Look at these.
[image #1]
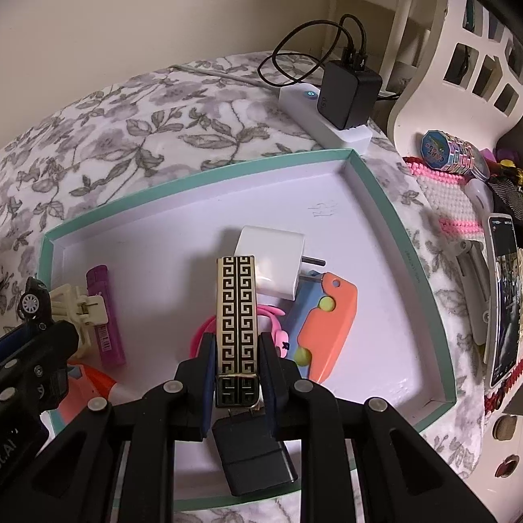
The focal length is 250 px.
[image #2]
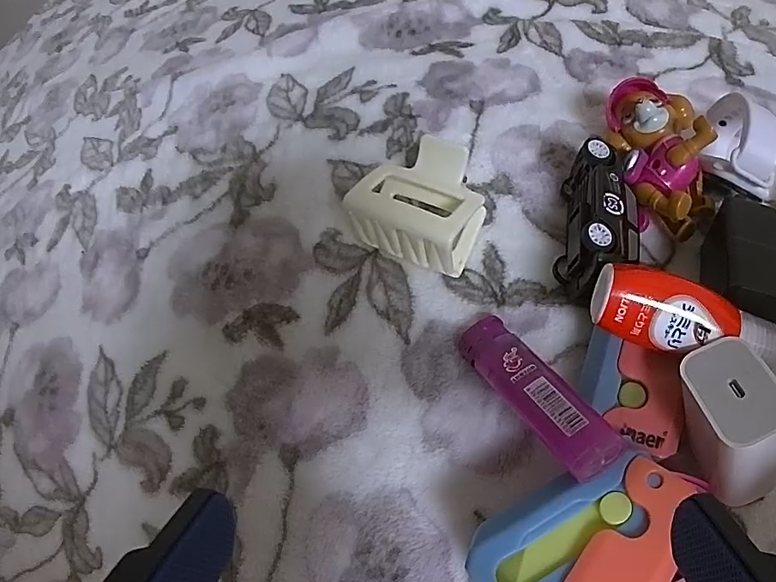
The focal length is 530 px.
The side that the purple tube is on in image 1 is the left.
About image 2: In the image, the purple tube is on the right.
